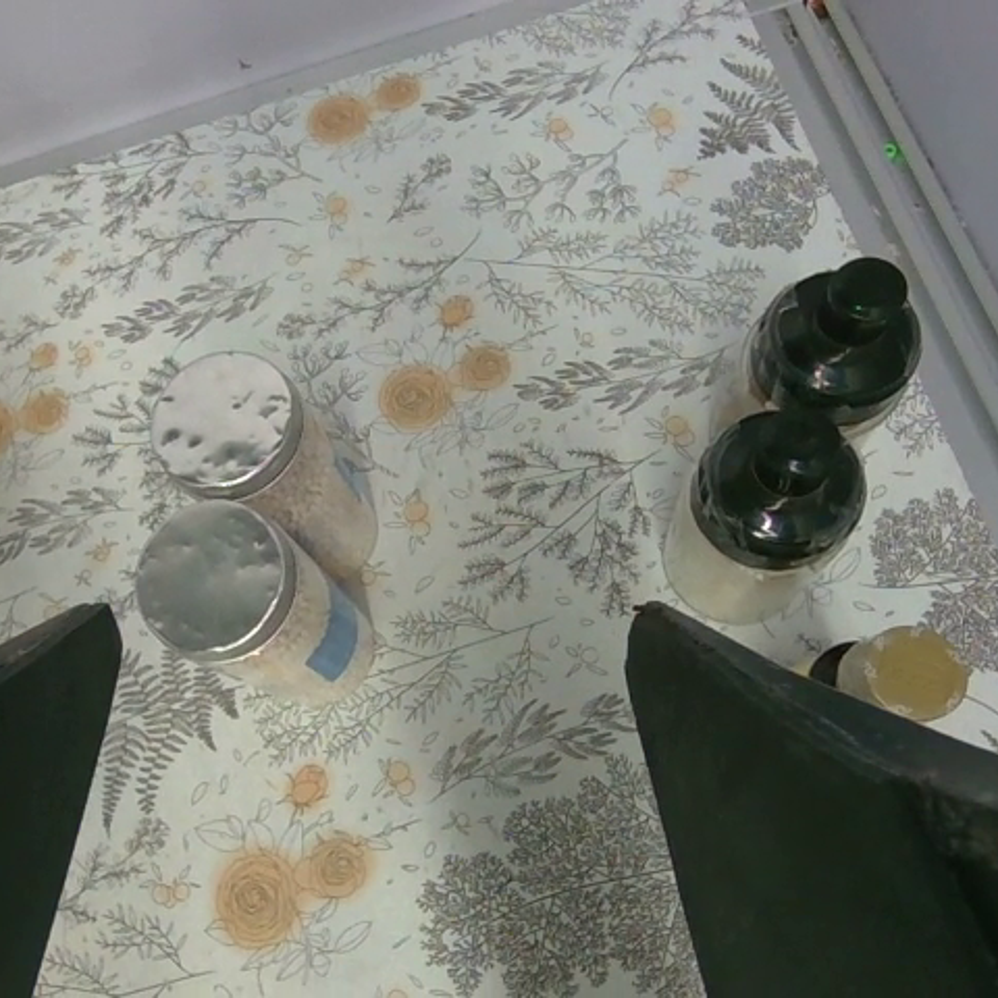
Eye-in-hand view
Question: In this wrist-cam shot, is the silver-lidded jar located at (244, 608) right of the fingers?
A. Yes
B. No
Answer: B.

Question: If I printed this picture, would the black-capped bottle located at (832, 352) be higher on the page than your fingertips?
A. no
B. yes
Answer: B.

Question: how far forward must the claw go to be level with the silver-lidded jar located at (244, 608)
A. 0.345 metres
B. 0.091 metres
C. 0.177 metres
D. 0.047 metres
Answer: B.

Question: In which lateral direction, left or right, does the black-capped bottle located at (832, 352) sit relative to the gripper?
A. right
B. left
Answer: A.

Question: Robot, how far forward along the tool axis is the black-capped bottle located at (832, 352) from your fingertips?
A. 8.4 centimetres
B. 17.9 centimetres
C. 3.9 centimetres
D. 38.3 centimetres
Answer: B.

